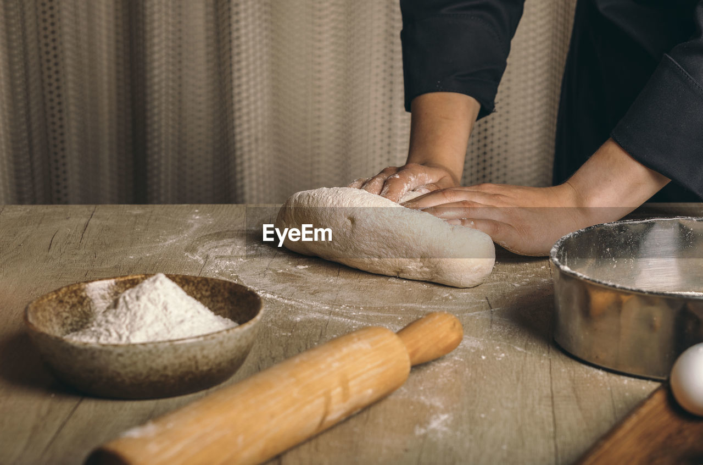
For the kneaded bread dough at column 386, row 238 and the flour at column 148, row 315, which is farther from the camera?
the kneaded bread dough
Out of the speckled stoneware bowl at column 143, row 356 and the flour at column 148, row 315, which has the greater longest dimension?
the speckled stoneware bowl
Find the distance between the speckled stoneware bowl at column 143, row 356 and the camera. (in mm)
around 657 millimeters
